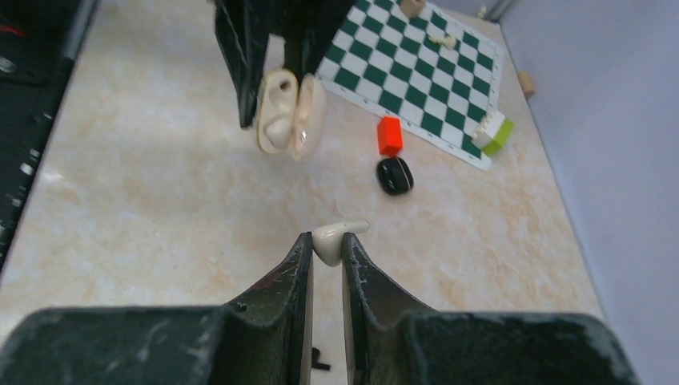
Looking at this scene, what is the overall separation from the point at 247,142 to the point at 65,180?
0.611ft

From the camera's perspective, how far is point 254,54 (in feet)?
0.670

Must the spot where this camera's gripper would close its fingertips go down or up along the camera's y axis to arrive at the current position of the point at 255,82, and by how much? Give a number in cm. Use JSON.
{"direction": "up", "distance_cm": 9.0}

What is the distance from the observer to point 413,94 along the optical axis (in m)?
0.555

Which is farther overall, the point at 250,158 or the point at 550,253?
the point at 550,253

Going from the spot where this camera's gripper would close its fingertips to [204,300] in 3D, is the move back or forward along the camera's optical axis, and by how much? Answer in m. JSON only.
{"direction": "forward", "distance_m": 0.186}

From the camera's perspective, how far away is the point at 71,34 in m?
0.401

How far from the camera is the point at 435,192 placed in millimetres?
487

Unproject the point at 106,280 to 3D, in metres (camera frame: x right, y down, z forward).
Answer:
(-0.214, 0.078, 0.315)

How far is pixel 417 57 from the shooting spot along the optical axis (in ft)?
1.966

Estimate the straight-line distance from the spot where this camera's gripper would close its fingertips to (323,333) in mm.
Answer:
243

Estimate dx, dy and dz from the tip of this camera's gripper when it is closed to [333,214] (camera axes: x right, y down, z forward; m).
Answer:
(-0.004, 0.003, 0.271)

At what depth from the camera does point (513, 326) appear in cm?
3.4

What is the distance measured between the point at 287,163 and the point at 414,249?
192mm

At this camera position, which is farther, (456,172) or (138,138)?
(456,172)

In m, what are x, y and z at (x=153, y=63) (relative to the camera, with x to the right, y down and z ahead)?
(-0.231, -0.162, 0.426)

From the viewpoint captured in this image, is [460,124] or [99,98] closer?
[99,98]

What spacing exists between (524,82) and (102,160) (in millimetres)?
717

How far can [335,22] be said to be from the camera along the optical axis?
0.211m

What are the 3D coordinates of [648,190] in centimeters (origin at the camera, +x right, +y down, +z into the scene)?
(43.3, -0.6, 47.9)

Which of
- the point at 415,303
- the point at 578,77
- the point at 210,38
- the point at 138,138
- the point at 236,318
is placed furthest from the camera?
the point at 578,77

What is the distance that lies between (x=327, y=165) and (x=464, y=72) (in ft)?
1.161

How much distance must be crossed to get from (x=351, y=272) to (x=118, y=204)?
333mm

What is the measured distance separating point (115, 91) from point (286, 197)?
0.756 feet

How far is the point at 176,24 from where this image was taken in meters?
0.463

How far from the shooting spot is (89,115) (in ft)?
1.226

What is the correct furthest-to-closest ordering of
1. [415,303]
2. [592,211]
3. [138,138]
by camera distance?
[592,211]
[138,138]
[415,303]
